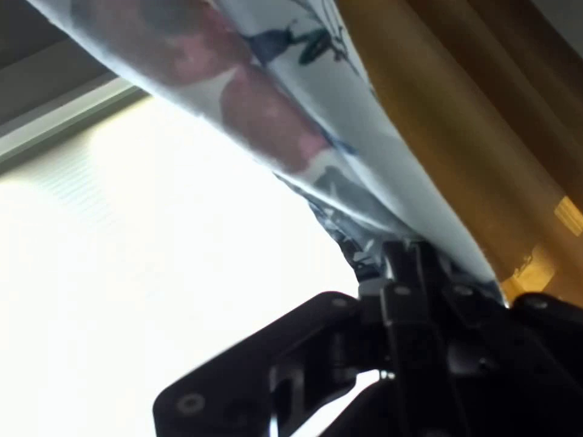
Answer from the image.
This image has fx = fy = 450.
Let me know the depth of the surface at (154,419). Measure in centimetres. 8 centimeters
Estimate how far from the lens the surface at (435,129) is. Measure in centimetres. 95 centimeters
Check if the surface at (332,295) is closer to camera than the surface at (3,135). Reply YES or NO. YES
